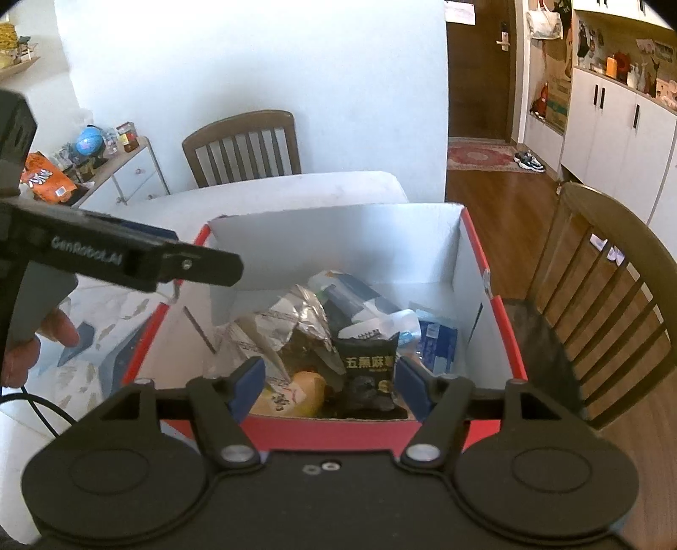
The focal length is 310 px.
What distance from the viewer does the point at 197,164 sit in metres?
1.11

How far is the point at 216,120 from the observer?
1.10m

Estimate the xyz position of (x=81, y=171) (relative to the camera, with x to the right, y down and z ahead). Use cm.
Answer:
(-100.7, -47.6, 90.9)

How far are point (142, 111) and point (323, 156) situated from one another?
2.798ft

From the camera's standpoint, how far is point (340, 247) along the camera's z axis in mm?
341

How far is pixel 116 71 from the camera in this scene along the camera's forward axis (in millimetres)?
876

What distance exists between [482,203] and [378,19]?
53.19 inches

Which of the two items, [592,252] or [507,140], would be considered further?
[507,140]

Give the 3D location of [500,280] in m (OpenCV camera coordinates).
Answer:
(0.810, -0.043, 1.359)

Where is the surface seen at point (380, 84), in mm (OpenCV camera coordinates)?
(186, -770, 995)

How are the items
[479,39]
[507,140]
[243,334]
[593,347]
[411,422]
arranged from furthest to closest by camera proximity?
[507,140] > [479,39] > [593,347] > [243,334] > [411,422]

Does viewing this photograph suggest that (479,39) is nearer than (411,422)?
No

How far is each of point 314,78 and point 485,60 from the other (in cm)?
204.6

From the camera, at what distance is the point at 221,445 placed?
55 millimetres

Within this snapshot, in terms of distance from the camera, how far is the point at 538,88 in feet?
6.09

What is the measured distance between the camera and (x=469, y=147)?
2.38m

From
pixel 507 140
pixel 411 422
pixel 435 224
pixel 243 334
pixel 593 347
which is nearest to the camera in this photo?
pixel 411 422

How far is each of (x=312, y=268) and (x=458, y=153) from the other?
2485mm

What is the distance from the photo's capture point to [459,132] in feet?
8.03

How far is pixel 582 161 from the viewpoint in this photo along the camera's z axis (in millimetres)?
1520

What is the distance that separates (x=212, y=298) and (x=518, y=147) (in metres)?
3.00

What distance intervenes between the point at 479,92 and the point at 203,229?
9.391 feet

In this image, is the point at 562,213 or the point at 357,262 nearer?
the point at 357,262
